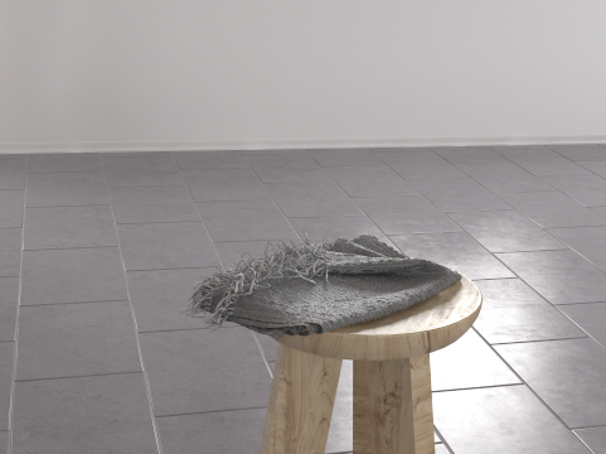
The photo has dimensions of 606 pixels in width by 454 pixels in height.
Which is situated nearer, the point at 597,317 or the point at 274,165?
the point at 597,317

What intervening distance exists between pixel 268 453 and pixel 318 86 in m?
3.29

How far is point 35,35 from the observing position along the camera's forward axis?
4844 mm

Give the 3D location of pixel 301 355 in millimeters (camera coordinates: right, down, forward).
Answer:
(-1, 226, 2008)

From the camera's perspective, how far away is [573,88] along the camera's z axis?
17.9 ft

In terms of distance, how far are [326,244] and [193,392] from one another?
26.4 inches

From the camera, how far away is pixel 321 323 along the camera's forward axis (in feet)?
5.96

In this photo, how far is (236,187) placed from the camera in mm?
4532

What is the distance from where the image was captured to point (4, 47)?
4834mm

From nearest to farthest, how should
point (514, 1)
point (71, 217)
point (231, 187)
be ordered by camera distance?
point (71, 217) → point (231, 187) → point (514, 1)

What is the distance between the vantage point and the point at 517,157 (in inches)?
205

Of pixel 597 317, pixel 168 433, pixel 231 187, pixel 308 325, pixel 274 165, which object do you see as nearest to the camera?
pixel 308 325

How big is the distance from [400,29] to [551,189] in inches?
43.5

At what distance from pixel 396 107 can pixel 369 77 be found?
0.20 metres

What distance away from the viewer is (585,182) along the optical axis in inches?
188

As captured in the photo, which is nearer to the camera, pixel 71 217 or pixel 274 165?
pixel 71 217

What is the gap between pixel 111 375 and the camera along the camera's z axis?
2.81 meters

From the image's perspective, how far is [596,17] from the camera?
17.6 feet

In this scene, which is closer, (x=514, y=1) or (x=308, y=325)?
(x=308, y=325)

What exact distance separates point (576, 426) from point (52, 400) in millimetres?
1211

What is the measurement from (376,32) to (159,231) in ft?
5.67

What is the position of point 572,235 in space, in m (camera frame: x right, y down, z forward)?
(0.98, 0.03, 4.02)

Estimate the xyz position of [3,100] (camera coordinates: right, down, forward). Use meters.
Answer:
(-1.27, -0.54, 4.90)
